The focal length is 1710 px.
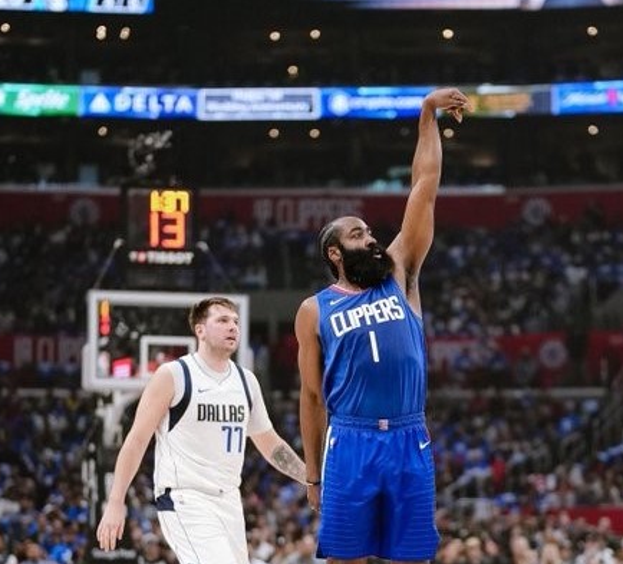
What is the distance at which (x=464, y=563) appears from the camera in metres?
22.2

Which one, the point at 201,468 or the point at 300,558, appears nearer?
the point at 201,468

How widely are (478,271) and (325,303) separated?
35034mm

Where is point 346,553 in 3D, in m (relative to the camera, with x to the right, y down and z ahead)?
(0.16, 1.27, 7.96)

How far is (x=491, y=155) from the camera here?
49069 millimetres

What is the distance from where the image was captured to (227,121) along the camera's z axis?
46.7m

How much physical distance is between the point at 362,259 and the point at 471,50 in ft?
137

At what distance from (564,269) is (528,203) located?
4.24 metres

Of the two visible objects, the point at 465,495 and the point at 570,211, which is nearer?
the point at 465,495

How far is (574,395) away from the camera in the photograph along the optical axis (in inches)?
1516

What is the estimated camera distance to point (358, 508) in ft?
26.1

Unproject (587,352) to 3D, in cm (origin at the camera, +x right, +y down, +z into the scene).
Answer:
(639, 163, 3952)

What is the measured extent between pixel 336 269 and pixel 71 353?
31.9 meters

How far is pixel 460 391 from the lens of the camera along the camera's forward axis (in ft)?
126

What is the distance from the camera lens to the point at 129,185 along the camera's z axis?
19.8 m

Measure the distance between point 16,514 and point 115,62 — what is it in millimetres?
22043

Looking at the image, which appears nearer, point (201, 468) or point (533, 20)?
point (201, 468)

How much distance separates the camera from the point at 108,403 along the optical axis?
64.4ft

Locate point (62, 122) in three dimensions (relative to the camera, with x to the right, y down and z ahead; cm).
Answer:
(-702, -449, 4814)

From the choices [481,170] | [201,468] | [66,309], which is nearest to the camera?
[201,468]

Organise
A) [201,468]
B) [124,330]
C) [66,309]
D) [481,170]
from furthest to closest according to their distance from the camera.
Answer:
[481,170], [66,309], [124,330], [201,468]

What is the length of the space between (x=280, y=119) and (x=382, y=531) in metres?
39.0

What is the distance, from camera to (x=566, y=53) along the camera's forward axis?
4848 cm
